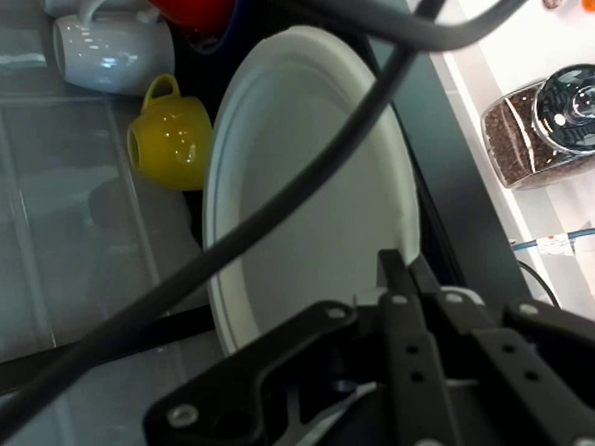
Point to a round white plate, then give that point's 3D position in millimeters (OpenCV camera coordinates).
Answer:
(294, 136), at (-1, -42, 222)

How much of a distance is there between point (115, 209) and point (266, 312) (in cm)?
30.0

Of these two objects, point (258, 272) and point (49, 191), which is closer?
point (258, 272)

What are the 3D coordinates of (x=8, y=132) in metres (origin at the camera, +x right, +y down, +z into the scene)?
(-0.294, -0.093, 0.483)

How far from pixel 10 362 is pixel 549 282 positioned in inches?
29.97

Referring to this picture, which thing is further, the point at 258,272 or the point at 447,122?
the point at 258,272

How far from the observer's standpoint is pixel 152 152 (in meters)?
0.43

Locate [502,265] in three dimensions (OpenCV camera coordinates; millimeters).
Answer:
(102, 21, 220)

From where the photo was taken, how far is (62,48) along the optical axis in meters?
0.46

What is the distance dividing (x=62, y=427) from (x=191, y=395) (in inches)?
16.08

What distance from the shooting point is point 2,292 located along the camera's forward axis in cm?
43.4

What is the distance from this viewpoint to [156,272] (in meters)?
0.50

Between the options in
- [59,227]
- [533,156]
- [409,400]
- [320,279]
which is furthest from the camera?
[533,156]

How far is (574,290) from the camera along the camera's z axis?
0.77 m

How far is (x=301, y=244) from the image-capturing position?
235 mm

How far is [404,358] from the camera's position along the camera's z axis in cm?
9.3

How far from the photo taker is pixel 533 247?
2.159ft

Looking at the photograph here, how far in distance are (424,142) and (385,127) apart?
0.07m
